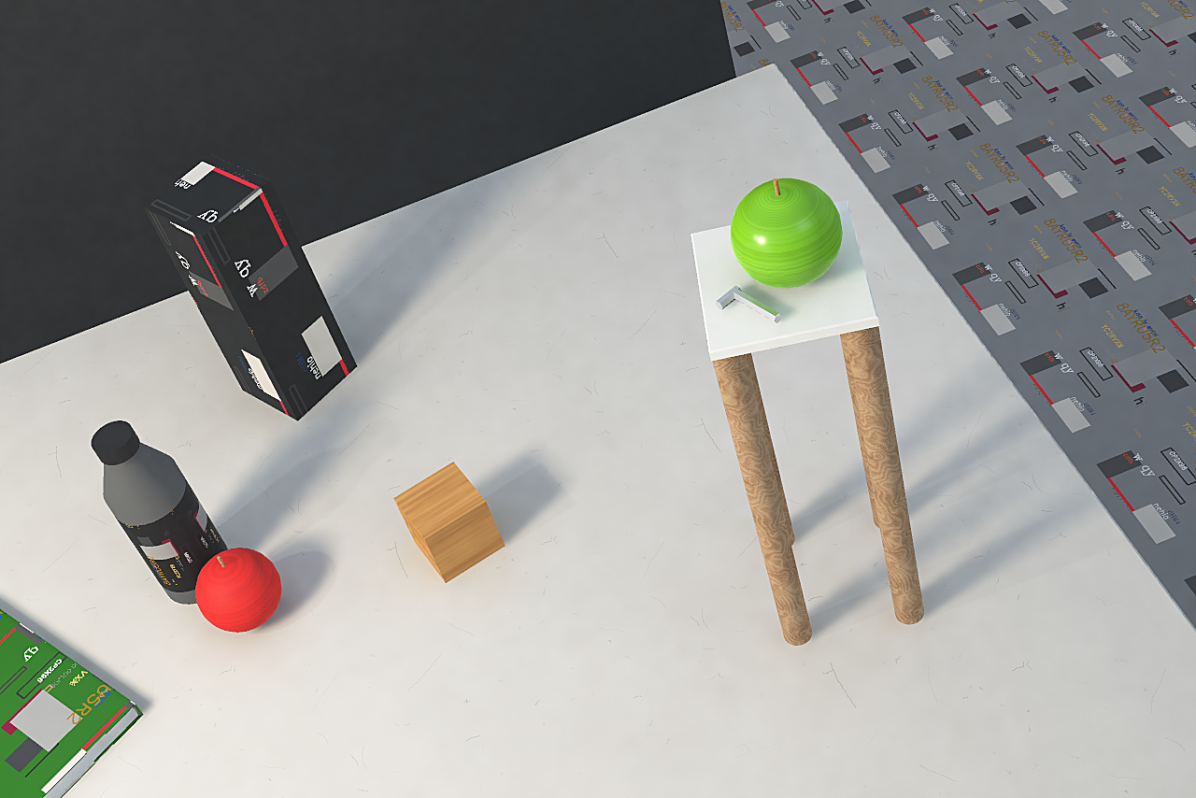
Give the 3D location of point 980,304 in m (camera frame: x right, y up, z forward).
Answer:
(0.518, 0.128, 2.340)

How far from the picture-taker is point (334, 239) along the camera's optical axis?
154.6 cm

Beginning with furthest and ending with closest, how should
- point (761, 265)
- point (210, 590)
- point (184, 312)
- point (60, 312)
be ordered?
point (60, 312)
point (184, 312)
point (210, 590)
point (761, 265)

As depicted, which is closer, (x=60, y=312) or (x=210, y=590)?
(x=210, y=590)

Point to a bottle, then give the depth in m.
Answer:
(156, 509), 1.210 m

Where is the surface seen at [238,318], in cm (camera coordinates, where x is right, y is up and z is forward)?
(-27.4, 6.2, 131.8)

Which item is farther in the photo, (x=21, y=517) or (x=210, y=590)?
(x=21, y=517)

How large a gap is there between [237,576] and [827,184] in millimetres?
585

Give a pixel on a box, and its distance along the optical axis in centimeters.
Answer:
(252,285), 130.5 centimeters

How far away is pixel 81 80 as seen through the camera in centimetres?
159.4

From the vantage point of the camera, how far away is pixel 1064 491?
116.9cm

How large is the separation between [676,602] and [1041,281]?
4.330 ft

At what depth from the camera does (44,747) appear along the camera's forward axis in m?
1.202

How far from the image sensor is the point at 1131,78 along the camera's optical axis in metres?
2.589

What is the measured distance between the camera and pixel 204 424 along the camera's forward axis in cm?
141.6

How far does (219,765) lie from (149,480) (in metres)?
0.202

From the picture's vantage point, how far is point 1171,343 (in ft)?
7.266

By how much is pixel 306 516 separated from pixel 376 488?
0.057 meters

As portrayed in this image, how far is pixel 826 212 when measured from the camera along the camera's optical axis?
92.5cm
